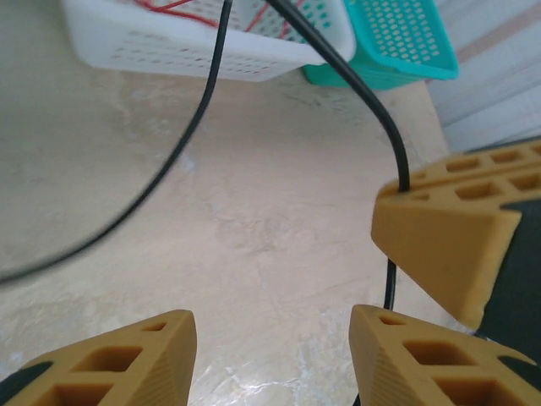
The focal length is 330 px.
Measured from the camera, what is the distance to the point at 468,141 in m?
0.690

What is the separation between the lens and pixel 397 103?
57.2 cm

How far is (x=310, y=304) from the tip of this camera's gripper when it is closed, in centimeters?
25.8

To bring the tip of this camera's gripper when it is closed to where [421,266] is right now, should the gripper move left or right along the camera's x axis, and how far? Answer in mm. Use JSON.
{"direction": "right", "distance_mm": 44}

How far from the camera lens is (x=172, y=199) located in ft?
0.912

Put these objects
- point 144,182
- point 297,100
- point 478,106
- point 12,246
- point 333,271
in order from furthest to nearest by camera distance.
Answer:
point 478,106 → point 297,100 → point 333,271 → point 144,182 → point 12,246

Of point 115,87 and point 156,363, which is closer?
point 156,363

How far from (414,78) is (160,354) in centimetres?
47.4

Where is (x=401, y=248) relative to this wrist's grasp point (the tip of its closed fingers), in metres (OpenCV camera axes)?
(0.040, -0.020, 0.005)

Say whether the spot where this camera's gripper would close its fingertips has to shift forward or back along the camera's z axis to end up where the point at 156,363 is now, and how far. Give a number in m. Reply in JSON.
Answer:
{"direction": "back", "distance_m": 0.029}

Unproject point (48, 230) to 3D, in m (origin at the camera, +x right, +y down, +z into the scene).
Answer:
(-0.147, 0.020, 0.219)

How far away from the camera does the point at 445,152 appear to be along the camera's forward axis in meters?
0.639

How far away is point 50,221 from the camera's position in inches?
8.72

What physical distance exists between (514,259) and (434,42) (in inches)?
21.13

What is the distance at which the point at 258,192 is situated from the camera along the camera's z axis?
1.102ft

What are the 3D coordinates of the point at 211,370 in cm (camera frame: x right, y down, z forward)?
(-4.4, 13.4, 25.9)

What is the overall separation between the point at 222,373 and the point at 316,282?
13.4 cm

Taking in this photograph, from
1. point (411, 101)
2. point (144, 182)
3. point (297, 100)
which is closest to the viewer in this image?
point (144, 182)

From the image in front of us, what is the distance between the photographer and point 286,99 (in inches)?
15.78

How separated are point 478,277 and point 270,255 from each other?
249 millimetres

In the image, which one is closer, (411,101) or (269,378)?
(269,378)

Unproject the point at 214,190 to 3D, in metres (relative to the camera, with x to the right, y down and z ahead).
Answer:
(-0.049, -0.009, 0.305)

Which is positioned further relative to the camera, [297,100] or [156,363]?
[297,100]

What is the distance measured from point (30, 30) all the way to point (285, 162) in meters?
0.250

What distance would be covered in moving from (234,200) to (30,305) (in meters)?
0.175

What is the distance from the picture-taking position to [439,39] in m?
0.498

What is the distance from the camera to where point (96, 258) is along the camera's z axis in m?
0.232
